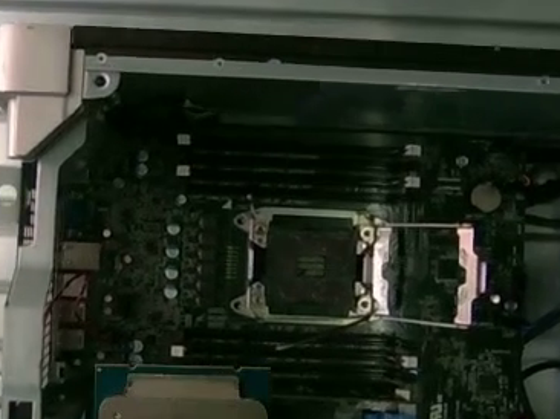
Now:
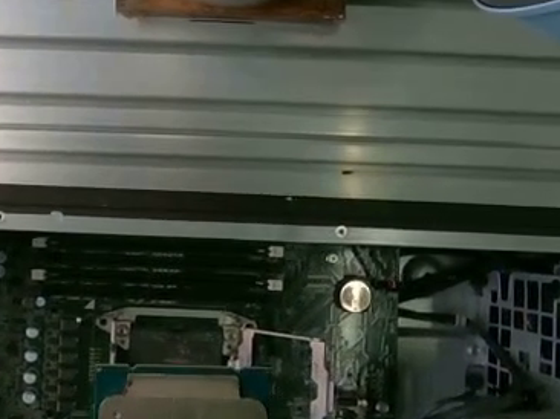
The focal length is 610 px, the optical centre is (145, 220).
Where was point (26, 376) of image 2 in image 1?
[168, 272]
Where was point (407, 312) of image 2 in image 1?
[532, 218]
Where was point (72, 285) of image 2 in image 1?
[211, 185]
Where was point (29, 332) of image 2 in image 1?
[171, 229]
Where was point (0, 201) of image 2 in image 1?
[218, 49]
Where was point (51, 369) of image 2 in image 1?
[189, 267]
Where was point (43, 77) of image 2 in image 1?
out of view
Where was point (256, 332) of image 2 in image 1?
[396, 227]
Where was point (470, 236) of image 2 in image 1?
out of view
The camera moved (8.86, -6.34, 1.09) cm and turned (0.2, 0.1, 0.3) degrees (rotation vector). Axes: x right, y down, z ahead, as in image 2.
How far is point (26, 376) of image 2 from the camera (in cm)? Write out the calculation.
Same point in image 1: (168, 272)
Lens distortion: small
Without the rotation = (168, 272) rotated by (-0.2, -0.1, -0.3) degrees = (167, 274)
Disparity in x = 167 - 26 = 141 px
Pixels from centre = 167 - 145 = 22 px
Depth = (focal length * move right - pixels from centre * move ahead) / disparity = (610 * 8.86 - 22 * 1.09) / 141 = (5404.6 - 23.98) / 141 = 5380.62 / 141 = 38.2 cm
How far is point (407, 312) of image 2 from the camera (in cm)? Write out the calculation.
Same point in image 1: (532, 218)
Lens distortion: small
Without the rotation = (532, 218) rotated by (-0.2, -0.1, -0.3) degrees = (530, 218)
Disparity in x = 530 - 407 = 123 px
Pixels from centre = 530 - 145 = 385 px
Depth = (focal length * move right - pixels from centre * move ahead) / disparity = (610 * 8.86 - 385 * 1.09) / 123 = (5404.6 - 419.65) / 123 = 4984.95 / 123 = 40.5 cm
